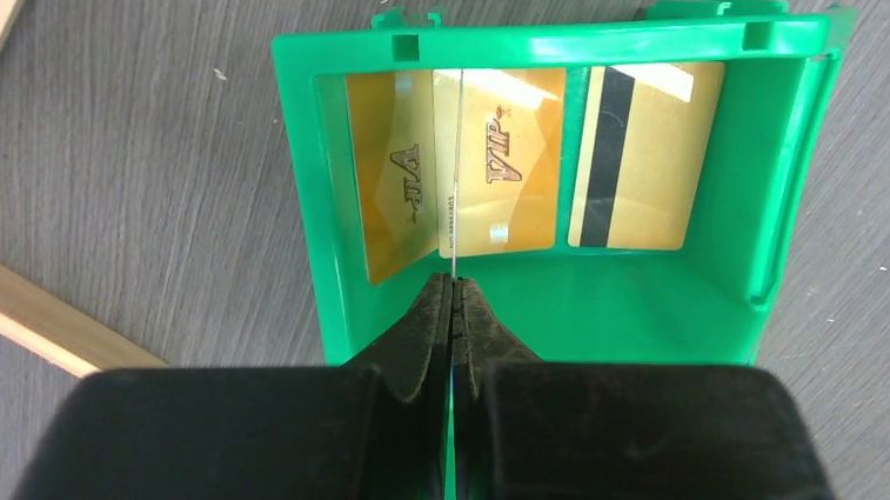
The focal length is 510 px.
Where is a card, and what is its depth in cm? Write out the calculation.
Location: (650, 100)
Opposite edges: (581, 145), (702, 162)
Apparent size = √((702 − 581)² + (162 − 145)²) = 122 px
Physical size ≈ 5.4 cm
Depth = focal length × physical size / apparent size = 510 × 5.4 / 122 = 22.6 cm
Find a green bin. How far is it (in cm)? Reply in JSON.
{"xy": [599, 305], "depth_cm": 21.8}
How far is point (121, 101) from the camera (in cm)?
21.7
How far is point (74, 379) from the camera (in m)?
0.287
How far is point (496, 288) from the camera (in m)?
0.228
